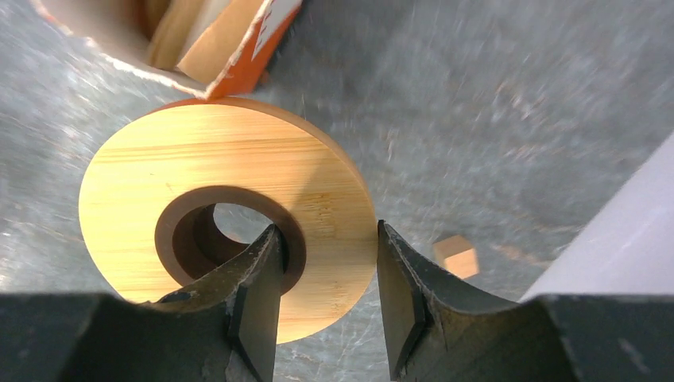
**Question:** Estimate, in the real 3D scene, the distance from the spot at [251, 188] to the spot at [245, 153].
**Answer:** I get 1.3 centimeters.

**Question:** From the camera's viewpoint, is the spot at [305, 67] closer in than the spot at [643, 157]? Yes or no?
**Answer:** Yes.

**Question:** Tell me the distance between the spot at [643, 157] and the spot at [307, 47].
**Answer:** Around 29.6 centimeters.

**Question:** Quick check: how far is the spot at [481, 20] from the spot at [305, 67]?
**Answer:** About 12.5 centimeters apart.

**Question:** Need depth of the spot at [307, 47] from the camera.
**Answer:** It's 22.4 centimeters away.

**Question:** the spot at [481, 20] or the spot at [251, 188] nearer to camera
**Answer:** The spot at [251, 188] is the nearer one.

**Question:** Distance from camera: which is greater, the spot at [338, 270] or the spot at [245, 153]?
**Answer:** Looks like the spot at [338, 270].

